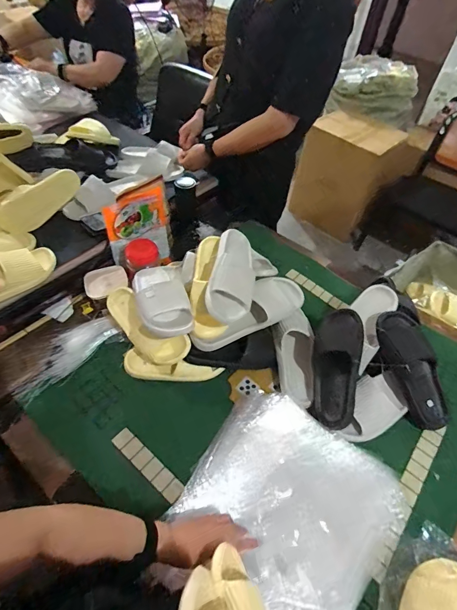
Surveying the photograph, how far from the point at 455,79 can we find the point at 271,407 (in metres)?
1.95

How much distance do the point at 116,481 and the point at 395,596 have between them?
0.52 metres

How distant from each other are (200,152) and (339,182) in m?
1.19

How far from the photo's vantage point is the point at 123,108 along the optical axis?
155.0 centimetres

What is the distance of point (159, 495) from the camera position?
67.0 centimetres

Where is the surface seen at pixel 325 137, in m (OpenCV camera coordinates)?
(0.503, -0.865, 1.797)

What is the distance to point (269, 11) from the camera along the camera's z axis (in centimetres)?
85.1

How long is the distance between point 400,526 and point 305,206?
1828 mm

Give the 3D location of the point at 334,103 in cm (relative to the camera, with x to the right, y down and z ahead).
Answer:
(58.7, -111.8, 193.3)

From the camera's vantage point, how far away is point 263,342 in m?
0.82

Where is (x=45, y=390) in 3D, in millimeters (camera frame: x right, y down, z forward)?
(-411, 191, 781)

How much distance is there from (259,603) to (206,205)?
106.1 centimetres

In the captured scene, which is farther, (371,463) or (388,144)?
(388,144)

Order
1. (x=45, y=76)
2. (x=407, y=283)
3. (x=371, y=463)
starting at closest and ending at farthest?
(x=371, y=463)
(x=407, y=283)
(x=45, y=76)

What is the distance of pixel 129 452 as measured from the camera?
0.71 m

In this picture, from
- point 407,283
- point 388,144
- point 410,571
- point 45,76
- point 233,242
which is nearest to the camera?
point 410,571

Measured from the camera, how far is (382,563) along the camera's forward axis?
606 millimetres

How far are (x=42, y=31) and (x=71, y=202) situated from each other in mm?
1015

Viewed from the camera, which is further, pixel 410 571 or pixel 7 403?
pixel 7 403

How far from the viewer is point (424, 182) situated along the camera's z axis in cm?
184.9

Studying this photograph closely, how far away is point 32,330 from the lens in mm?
883

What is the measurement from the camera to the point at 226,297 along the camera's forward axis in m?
0.73
